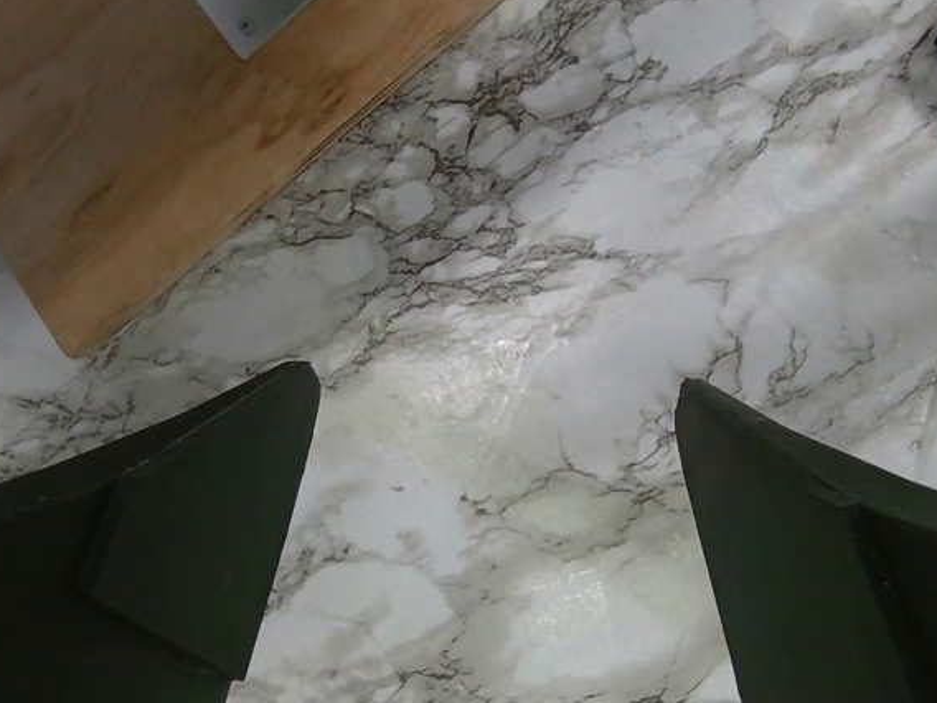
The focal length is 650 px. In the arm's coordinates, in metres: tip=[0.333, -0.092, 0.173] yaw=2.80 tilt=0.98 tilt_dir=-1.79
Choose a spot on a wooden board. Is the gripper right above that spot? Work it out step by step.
Wooden board: pixel (132, 141)
Spot straight below the gripper: (555, 385)
Gap right in the image ~ -0.220 m
Gap up in the image ~ 0.128 m
Image right, in the arm's axes = (cos(yaw), sin(yaw)) = (cos(2.80), sin(2.80)) = (-0.942, 0.335)
Image up, in the arm's axes = (-sin(yaw), cos(yaw)) = (-0.335, -0.942)
Move = gap right * image right + gap up * image up = -0.220 * (-0.942, 0.335) + 0.128 * (-0.335, -0.942) = (0.164, -0.194) m
Goal = tip + move = (0.333, -0.092) + (0.164, -0.194) = (0.497, -0.286) m
Distance to move = sqrt(0.164**2 + (-0.194)**2) = 0.254 m
Lined up (within 0.02 m)? 0.254 >= 0.02, so no
